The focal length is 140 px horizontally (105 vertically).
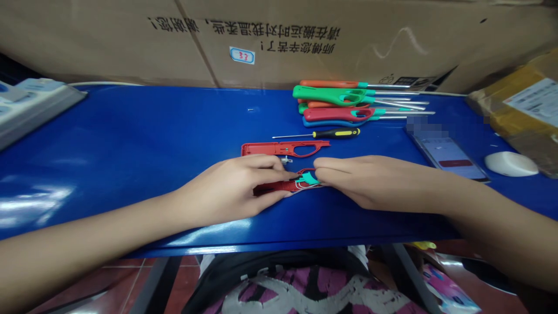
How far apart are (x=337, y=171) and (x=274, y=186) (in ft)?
0.319

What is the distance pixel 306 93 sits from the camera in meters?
0.247

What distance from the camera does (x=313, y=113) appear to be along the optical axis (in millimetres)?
249

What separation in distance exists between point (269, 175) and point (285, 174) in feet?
0.098

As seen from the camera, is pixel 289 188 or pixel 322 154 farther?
pixel 322 154

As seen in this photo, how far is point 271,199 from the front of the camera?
0.168 metres

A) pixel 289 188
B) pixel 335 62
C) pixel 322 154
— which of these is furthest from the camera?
pixel 335 62

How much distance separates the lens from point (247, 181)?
130 millimetres

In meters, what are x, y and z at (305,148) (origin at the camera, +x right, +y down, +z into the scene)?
(0.039, -0.019, 0.247)

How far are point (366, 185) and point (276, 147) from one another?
15.2 centimetres

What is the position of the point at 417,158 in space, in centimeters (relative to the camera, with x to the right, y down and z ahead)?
(24.6, 0.3, 25.7)

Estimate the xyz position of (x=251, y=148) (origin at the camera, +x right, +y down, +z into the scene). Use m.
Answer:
(-0.055, -0.018, 0.236)

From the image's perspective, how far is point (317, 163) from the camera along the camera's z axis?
16.9 centimetres

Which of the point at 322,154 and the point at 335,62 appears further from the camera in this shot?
the point at 335,62

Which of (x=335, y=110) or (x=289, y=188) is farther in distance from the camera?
(x=335, y=110)

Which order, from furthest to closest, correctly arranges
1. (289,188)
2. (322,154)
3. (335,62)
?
(335,62), (322,154), (289,188)

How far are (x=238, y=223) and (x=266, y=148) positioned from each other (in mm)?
146

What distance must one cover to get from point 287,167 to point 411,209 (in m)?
0.155

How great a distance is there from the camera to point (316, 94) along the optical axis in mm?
251

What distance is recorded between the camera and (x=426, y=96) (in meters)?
0.364

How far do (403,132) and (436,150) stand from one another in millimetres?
67

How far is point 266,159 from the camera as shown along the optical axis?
0.543 feet

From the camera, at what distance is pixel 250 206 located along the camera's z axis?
0.145 m
